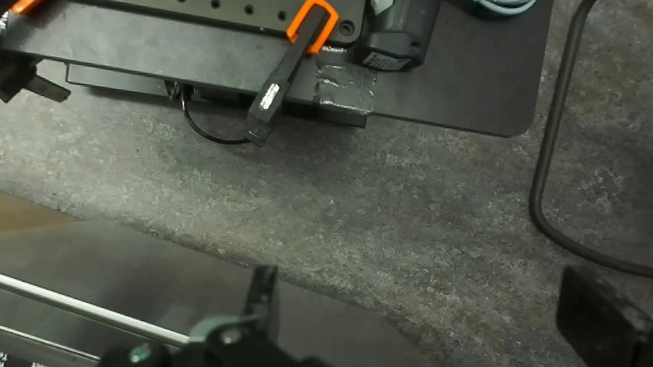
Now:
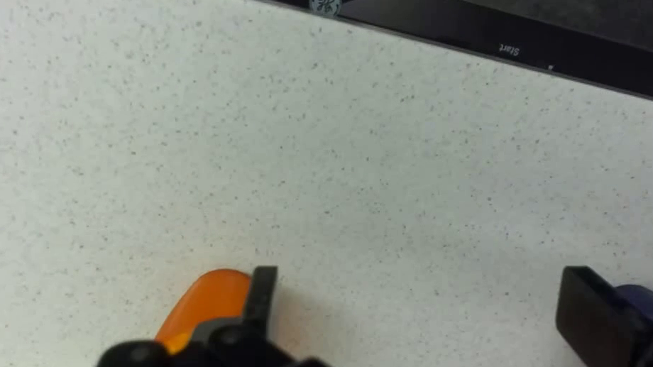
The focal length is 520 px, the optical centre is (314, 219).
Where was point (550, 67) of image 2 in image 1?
out of view
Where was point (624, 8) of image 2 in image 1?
[537, 322]
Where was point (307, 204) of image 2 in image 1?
out of view
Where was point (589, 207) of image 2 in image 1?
out of view
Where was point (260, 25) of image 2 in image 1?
out of view
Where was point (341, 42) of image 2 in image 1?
out of view
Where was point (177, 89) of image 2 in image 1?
out of view
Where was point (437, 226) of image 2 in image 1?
out of view
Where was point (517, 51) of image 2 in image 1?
out of view
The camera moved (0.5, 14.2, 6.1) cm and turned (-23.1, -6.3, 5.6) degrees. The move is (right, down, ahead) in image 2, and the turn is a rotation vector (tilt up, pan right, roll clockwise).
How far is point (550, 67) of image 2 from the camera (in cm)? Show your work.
In image 1: out of view, so can't triangulate
Estimated depth ≈ 34.6 cm
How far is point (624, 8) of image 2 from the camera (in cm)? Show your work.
In image 1: (537, 322)
Lens distortion: small
Corrected for the turn = (537, 322) rotated by (23.1, 6.3, -5.6) degrees = (611, 82)
Parallax in y = 82 - 8 = 74 px
Pixels from centre = 82 - 219 = -137 px
Depth = (focal length * move down - pixels from centre * move ahead) / parallax = (520 * 14.2 - (-137) * 6.1) / 74 = (7384 - (-835.7)) / 74 = 8219.7 / 74 = 111.1 cm
